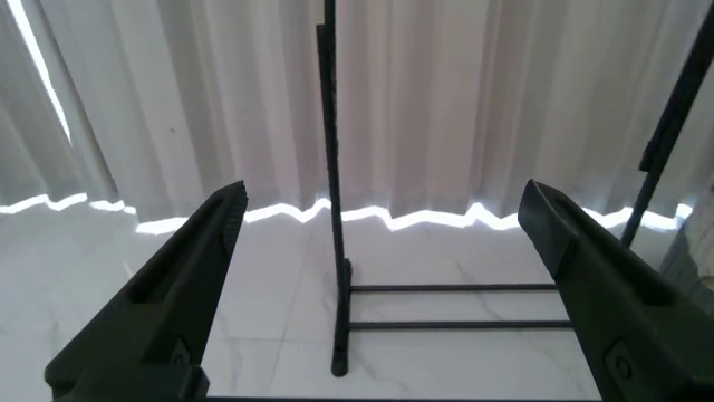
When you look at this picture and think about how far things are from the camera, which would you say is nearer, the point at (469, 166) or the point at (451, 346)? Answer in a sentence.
I'd say the point at (451, 346).
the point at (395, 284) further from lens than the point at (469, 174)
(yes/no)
no
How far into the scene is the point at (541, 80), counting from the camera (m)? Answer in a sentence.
I'd say 1.168 m.
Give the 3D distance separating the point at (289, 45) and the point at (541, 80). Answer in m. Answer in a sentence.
It comes to 0.825 m.
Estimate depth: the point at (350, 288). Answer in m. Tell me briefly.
Roughly 1.095 m from the viewpoint.
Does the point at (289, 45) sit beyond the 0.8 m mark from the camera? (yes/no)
yes
